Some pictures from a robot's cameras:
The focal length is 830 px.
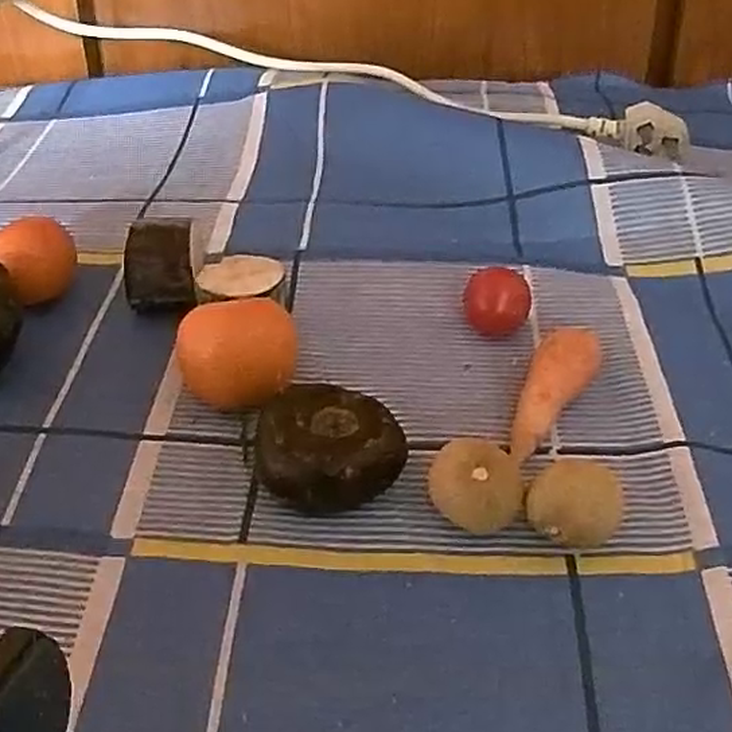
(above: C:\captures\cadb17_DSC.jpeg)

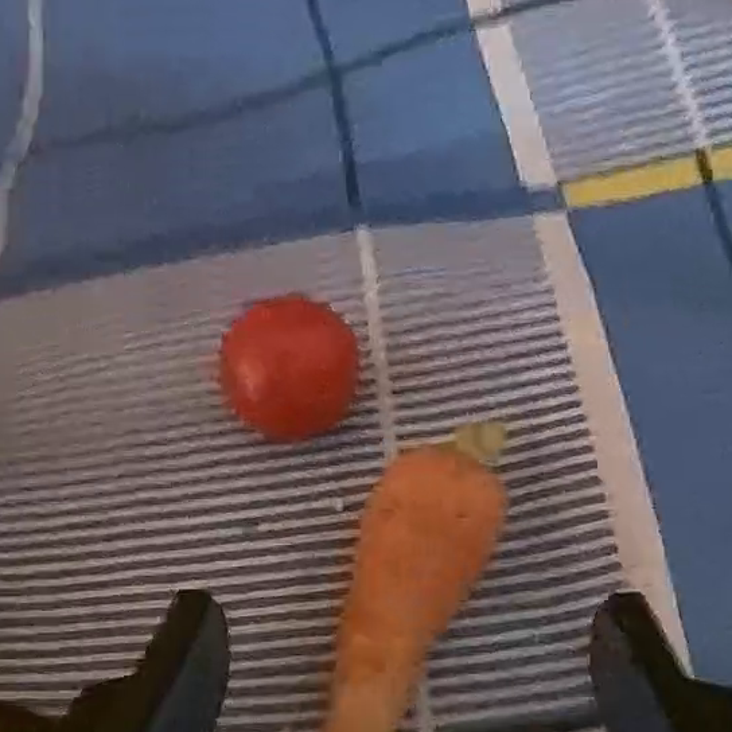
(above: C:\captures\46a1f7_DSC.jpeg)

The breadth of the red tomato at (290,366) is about 0.026 m.
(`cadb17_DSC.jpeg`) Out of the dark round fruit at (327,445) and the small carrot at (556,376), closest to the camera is the dark round fruit.
